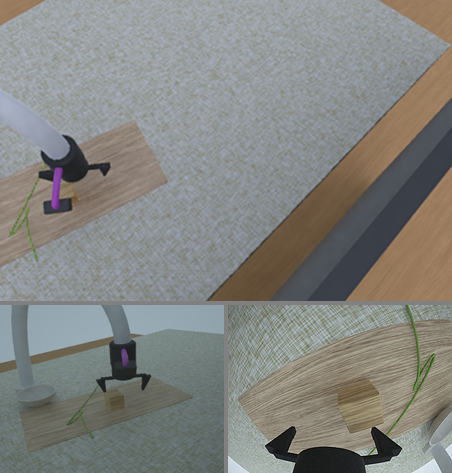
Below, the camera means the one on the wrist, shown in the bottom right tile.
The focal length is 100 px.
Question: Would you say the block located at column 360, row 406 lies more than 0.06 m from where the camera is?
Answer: Yes.

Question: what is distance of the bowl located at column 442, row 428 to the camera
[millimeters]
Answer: 179 mm.

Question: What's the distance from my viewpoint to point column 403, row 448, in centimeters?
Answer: 21.2 cm.

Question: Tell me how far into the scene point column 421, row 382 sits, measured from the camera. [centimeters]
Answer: 13.4 cm.

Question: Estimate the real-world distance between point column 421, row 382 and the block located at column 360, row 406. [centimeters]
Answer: 12.1 cm.

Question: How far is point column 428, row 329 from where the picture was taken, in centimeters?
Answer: 10.1 cm.

